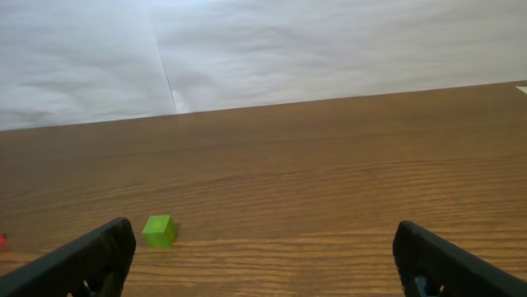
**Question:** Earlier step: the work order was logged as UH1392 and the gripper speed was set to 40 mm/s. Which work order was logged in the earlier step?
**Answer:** The work order logged was UH1392.

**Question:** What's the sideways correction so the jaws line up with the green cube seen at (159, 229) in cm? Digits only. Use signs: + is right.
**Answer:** -12.4

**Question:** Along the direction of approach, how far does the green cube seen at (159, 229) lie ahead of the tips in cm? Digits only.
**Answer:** 15.9

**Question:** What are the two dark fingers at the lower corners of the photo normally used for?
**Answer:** They are normally used to grasp and hold objects.

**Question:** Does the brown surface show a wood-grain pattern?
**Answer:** Yes, the brown surface has visible wood-grain lines.

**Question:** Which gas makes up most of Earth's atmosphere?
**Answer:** Nitrogen makes up most of Earth's atmosphere.

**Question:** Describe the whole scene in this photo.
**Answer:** A small green cube sits on a brown surface with a wood-grain look, with a wrinkled white sheet behind it. Two dark gripper fingers reach in from the lower corners, and a bit of something red shows at the left edge.

